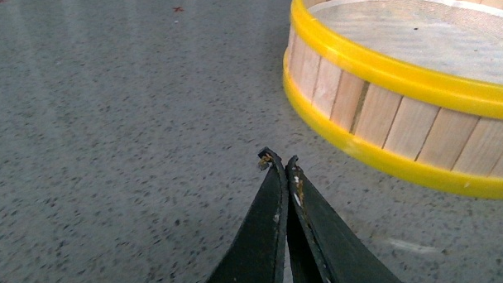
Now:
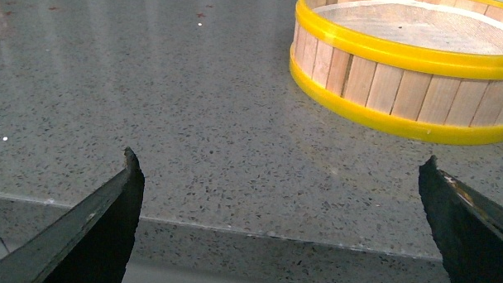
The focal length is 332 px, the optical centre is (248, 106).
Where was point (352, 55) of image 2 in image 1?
[367, 82]
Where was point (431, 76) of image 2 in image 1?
[478, 118]
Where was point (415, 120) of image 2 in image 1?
[450, 169]
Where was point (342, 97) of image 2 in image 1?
[351, 133]
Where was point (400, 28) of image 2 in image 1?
[415, 30]
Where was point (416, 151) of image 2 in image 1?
[451, 212]
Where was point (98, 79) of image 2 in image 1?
[38, 104]
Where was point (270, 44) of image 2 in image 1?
[259, 48]
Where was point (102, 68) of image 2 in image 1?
[47, 86]
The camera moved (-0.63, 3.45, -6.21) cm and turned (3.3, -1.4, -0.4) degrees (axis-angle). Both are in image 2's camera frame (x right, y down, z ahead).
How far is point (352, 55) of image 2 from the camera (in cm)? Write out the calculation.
In image 1: (367, 82)
Lens distortion: small
With the camera's turn undone = (367, 82) rotated by (-3.3, 1.4, 0.4) degrees = (376, 102)
Shift in y = 102 − 55 = 47 px
Pixels from centre = 102 − 106 = -4 px
Depth = (focal length × move down − pixels from centre × move ahead) ÷ shift = (332 × 3.45 − (-4) × (-6.21)) ÷ 47 = (1145.4 − 24.84) ÷ 47 = 1120.56 ÷ 47 = 23.8 cm
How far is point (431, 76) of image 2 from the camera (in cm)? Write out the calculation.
In image 1: (478, 118)
Lens distortion: small
With the camera's turn undone = (478, 118) rotated by (-3.3, 1.4, 0.4) degrees = (491, 139)
Shift in y = 139 − 76 = 63 px
Pixels from centre = 139 − 106 = 33 px
Depth = (focal length × move down − pixels from centre × move ahead) ÷ shift = (332 × 3.45 − 33 × (-6.21)) ÷ 63 = (1145.4 − (-204.93)) ÷ 63 = 1350.33 ÷ 63 = 21.4 cm
